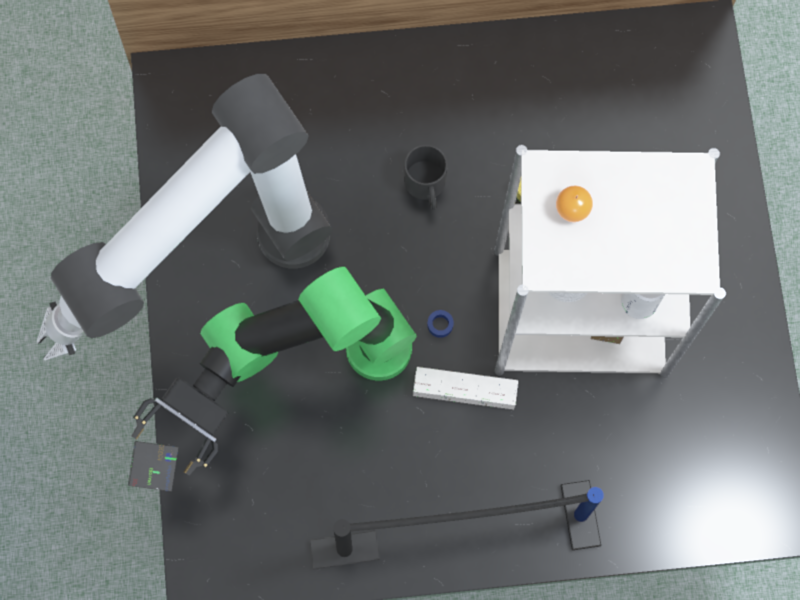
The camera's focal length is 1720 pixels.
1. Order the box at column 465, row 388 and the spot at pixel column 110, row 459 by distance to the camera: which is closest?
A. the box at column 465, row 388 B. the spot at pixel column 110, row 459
A.
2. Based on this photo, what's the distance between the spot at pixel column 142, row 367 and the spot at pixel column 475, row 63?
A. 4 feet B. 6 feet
A.
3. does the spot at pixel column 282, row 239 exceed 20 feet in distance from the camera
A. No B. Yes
A.
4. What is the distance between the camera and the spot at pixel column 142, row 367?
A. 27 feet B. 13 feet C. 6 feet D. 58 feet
B.
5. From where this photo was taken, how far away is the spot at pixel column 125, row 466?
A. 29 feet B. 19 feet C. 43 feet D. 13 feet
D.
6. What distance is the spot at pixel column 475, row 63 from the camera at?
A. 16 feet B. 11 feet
B.
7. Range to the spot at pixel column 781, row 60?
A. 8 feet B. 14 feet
B.
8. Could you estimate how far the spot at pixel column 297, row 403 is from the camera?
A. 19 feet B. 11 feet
B.
